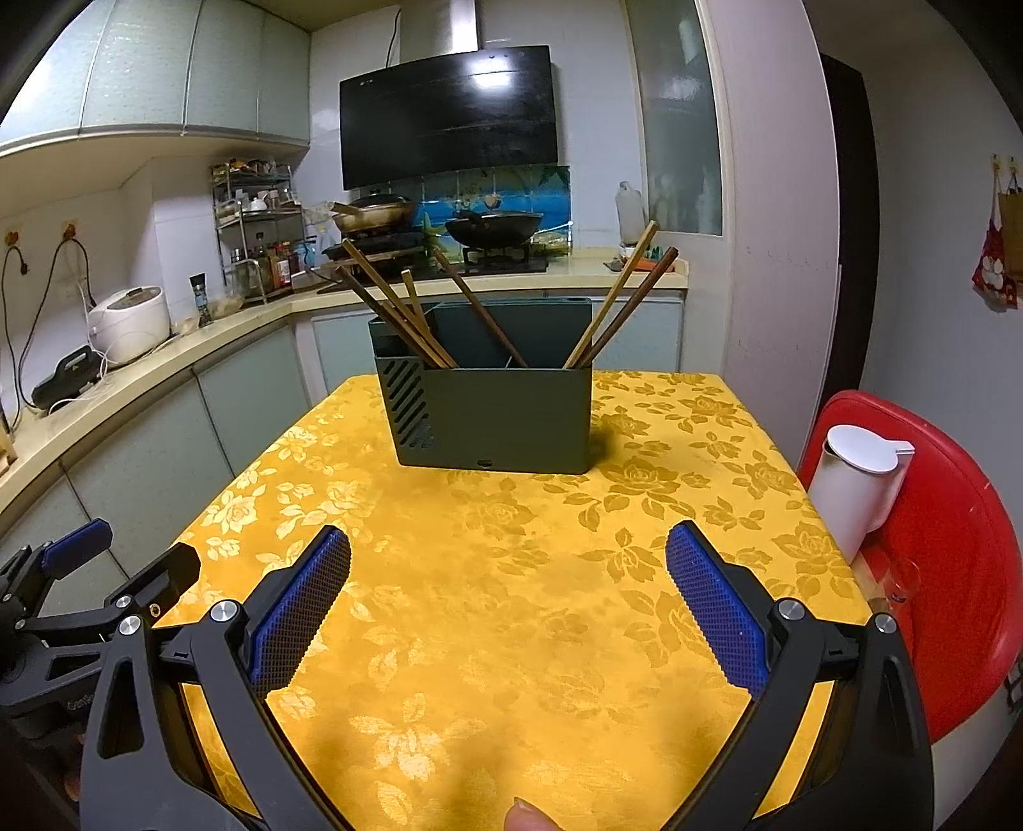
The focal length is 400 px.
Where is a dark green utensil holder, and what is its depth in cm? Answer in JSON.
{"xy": [488, 413], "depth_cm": 37.3}
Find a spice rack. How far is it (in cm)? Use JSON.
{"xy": [243, 229], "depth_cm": 103.5}
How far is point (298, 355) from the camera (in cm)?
116.5
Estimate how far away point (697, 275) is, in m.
0.852
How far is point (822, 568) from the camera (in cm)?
23.1
